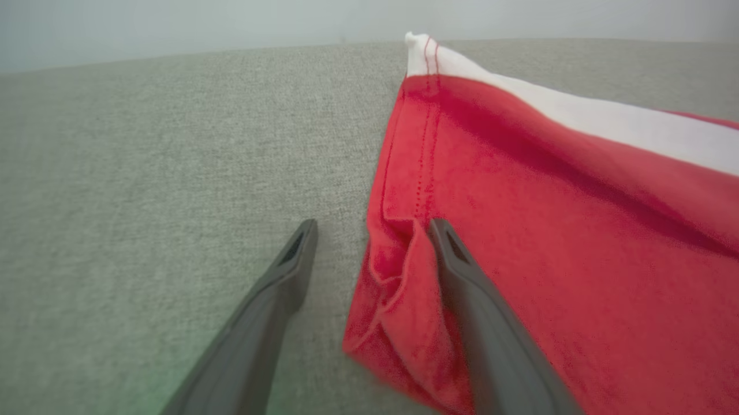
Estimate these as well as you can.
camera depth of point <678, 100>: 17.3 centimeters.
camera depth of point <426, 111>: 14.3 centimeters.
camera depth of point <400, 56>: 18.3 centimeters.
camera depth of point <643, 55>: 20.2 centimeters.
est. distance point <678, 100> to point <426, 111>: 18.0 centimeters.
